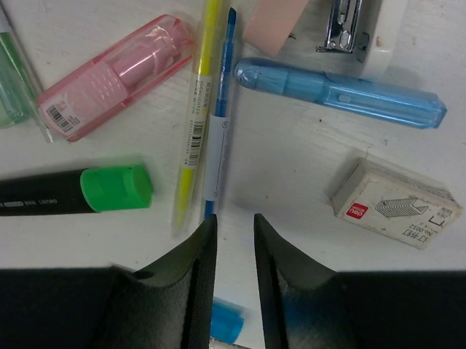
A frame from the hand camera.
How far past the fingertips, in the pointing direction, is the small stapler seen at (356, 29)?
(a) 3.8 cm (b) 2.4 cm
(b)
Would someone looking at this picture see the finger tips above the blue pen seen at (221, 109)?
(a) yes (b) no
(b)
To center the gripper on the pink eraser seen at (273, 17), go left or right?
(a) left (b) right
(b)
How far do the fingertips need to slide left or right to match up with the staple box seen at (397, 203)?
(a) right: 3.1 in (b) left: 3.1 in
(a)
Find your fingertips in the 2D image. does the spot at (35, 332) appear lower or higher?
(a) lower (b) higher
(a)
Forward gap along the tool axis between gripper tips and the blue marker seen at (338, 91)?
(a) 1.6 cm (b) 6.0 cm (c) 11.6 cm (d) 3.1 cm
(a)
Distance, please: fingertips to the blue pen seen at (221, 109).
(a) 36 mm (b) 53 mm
(b)
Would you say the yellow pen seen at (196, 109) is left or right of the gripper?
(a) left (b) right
(a)
